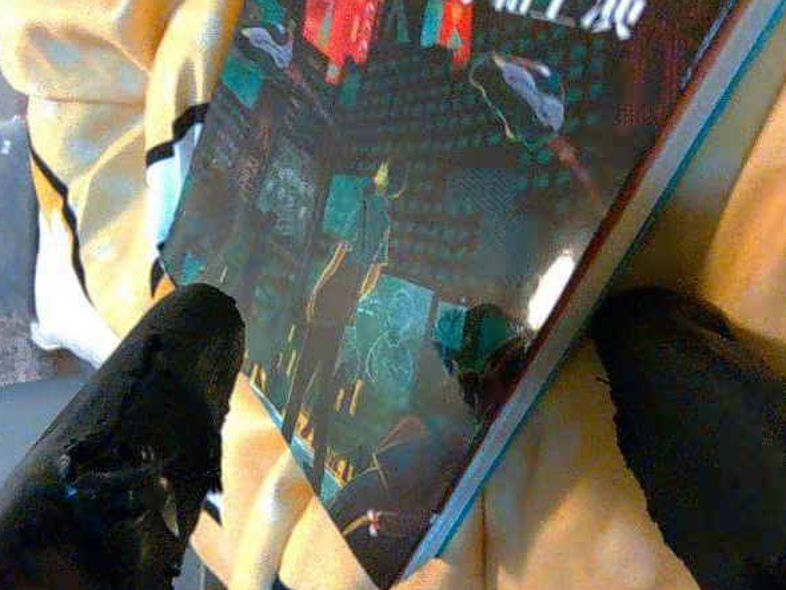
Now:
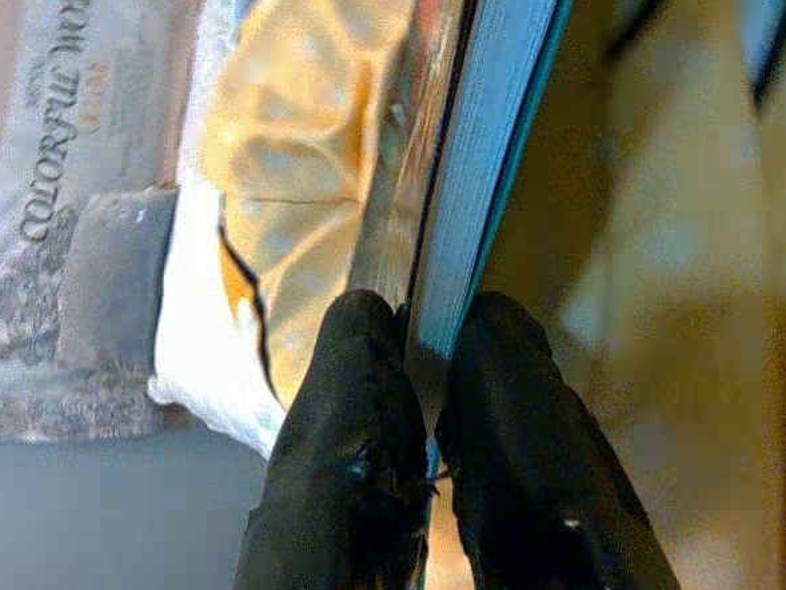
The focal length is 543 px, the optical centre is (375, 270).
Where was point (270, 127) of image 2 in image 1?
[51, 9]
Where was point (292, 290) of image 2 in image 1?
[101, 197]
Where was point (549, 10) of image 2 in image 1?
moved
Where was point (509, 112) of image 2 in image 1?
moved
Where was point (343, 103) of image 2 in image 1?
out of view
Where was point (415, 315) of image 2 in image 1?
moved
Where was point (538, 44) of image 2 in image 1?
moved
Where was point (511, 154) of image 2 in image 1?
on the gripper
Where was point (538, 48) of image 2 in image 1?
moved
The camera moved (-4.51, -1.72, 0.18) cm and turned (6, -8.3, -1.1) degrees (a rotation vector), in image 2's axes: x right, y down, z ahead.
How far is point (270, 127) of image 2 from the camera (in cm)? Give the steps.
In image 1: (51, 9)
Lens distortion: small
Corrected for the turn = (51, 9) rotated by (-6, 8.3, 1.1) degrees = (164, 86)
Parallax in x = 164 - 270 = -106 px
Pixels from centre = 164 - 375 = -211 px
Depth = (focal length · move right - pixels from centre · move ahead) / parallax = (543 · (-4.51) - (-211) · 0.18) / (-106) = (-2448.93 - (-37.98)) / (-106) = -2410.95 / (-106) = 22.7 cm
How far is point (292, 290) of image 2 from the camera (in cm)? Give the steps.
In image 1: (101, 197)
Lens distortion: small
Corrected for the turn = (101, 197) rotated by (-6, 8.3, 1.1) degrees = (196, 253)
Parallax in x = 196 - 292 = -96 px
Pixels from centre = 196 - 375 = -179 px
Depth = (focal length · move right - pixels from centre · move ahead) / parallax = (543 · (-4.51) - (-179) · 0.18) / (-96) = (-2448.93 - (-32.22)) / (-96) = -2416.71 / (-96) = 25.2 cm
